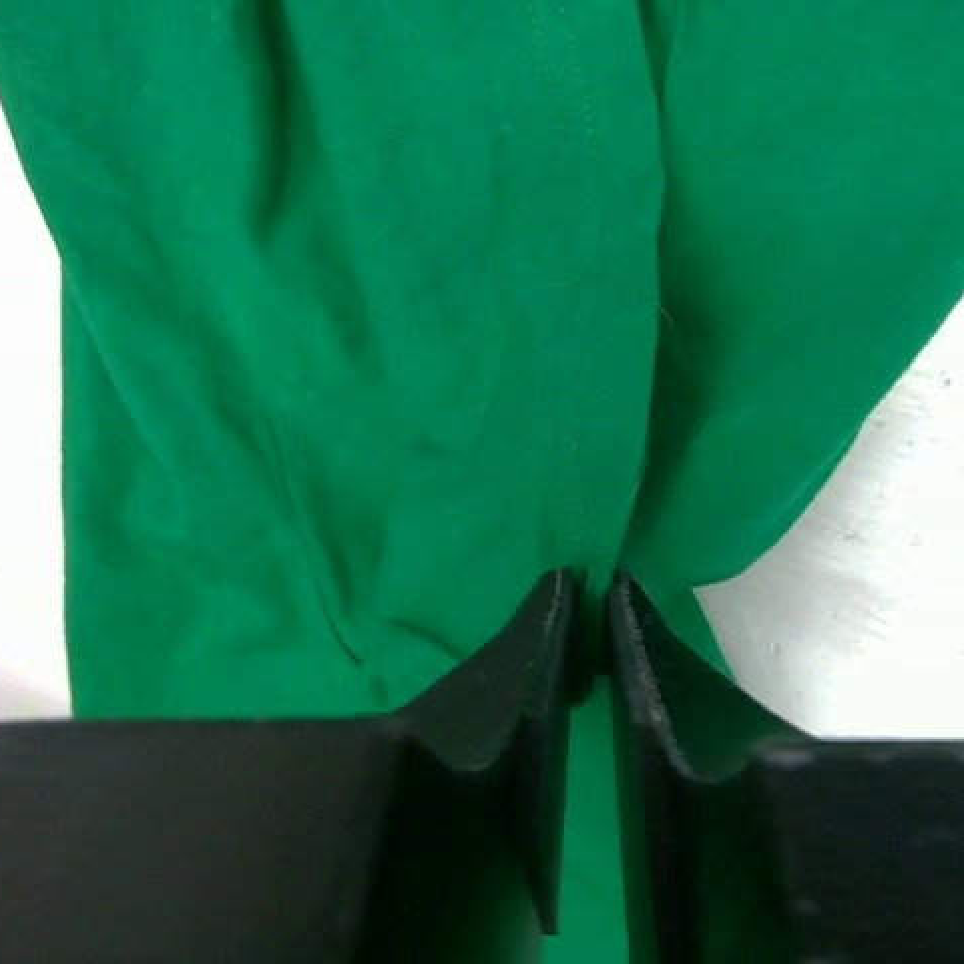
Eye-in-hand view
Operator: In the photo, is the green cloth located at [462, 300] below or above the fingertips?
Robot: The green cloth located at [462, 300] appears above the fingertips in the photo.
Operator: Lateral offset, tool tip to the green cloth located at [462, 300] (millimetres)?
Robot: Around 29 mm to the left.
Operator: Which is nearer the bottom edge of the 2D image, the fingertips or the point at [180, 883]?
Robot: The point at [180, 883] is nearer the bottom of the 2D image than the fingertips.
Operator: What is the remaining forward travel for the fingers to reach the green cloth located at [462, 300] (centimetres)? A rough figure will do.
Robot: 7 cm ahead.
